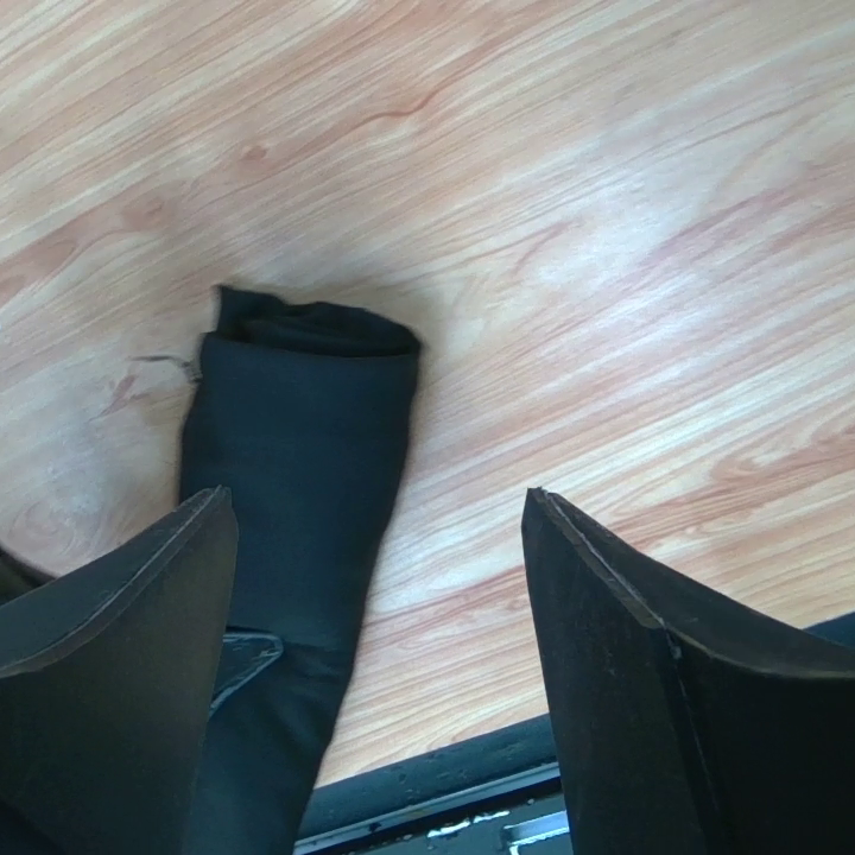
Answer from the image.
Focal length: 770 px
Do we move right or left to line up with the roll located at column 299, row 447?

Left

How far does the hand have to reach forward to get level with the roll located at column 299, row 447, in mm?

About 83 millimetres

